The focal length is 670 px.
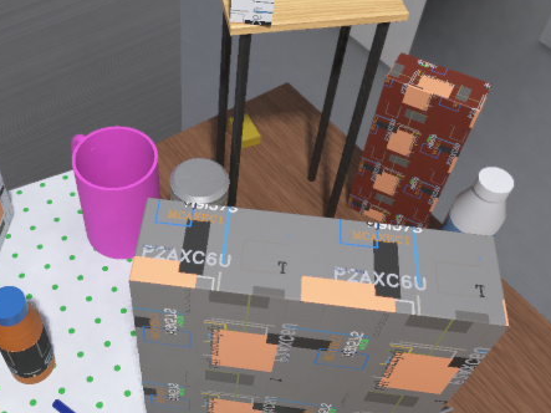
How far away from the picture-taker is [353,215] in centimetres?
75.2

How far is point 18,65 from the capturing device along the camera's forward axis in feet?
3.01

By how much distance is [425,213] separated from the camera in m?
0.71

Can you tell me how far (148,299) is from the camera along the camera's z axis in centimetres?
35.7

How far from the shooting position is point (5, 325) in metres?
0.51

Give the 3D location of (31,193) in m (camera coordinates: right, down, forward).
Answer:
(-0.273, -0.015, 0.724)

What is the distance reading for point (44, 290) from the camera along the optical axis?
0.65 meters

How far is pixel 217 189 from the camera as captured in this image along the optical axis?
58.2cm

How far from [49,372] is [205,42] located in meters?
1.42

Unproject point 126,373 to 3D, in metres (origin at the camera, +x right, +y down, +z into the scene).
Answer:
(-0.138, 0.155, 0.609)

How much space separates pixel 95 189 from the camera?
0.60 m
